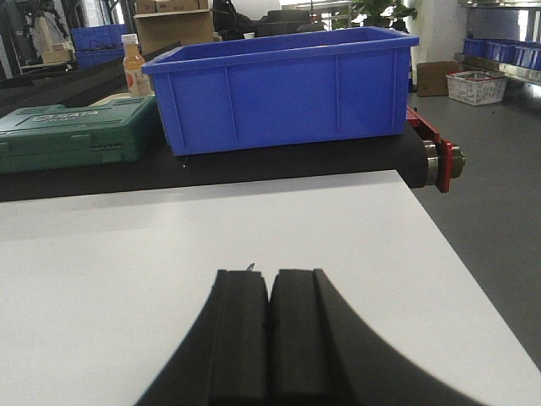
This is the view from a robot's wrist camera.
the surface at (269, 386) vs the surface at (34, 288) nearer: the surface at (269, 386)
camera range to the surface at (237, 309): 10 cm
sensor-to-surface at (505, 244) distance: 179 cm
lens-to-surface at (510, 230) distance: 188 cm
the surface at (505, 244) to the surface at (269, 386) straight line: 199 cm
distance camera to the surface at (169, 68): 73 cm
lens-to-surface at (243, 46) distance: 103 cm
